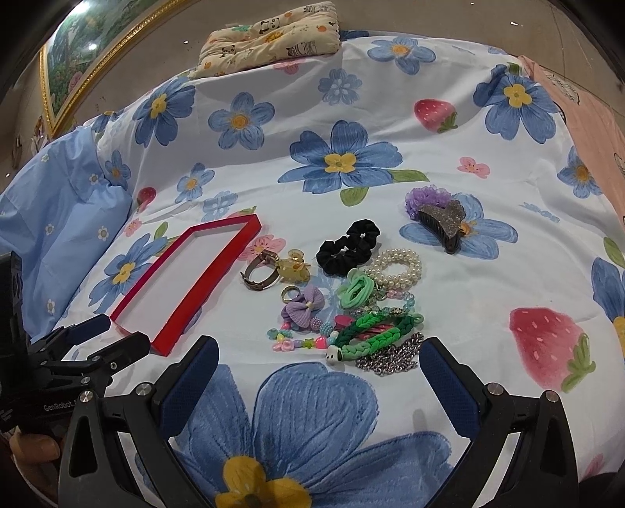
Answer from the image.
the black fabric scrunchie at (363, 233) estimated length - 9 cm
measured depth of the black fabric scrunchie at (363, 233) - 31 cm
